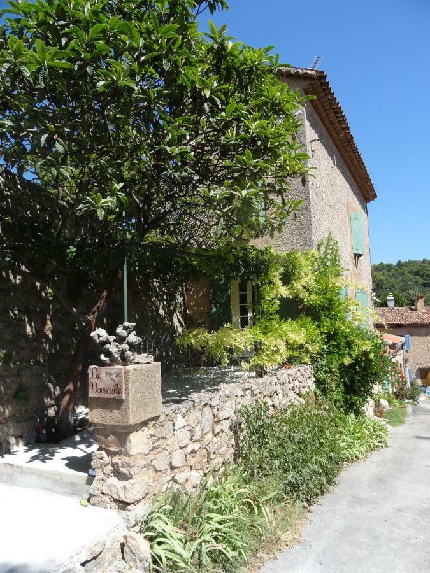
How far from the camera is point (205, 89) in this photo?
469 centimetres

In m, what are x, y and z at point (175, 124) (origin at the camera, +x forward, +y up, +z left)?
(4.55, 1.79, 0.44)

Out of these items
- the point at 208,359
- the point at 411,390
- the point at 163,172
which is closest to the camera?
the point at 163,172

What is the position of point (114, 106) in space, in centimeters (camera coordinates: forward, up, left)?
(481, 211, 118)

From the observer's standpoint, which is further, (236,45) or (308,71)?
(308,71)

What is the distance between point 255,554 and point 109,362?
7.89 feet

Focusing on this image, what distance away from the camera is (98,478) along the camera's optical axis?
381 cm

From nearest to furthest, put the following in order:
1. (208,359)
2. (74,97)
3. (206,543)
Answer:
(206,543)
(74,97)
(208,359)

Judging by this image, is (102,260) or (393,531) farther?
(102,260)

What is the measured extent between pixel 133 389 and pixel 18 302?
2.60 metres

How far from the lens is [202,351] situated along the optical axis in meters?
9.10

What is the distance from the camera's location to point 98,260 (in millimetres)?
5625

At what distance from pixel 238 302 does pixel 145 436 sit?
18.1 ft

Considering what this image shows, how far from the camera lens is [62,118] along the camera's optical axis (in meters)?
4.72

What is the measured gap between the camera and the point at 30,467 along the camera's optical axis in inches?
166

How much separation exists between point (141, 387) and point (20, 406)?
7.26 feet

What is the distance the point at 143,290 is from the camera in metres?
8.12

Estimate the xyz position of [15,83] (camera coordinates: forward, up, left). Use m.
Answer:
(4.07, 2.01, 1.97)

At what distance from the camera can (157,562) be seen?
11.6 feet

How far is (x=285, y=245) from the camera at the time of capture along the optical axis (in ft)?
31.1

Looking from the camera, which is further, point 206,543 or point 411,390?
point 411,390

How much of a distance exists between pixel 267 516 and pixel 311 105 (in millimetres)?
9093

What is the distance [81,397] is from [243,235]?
352cm
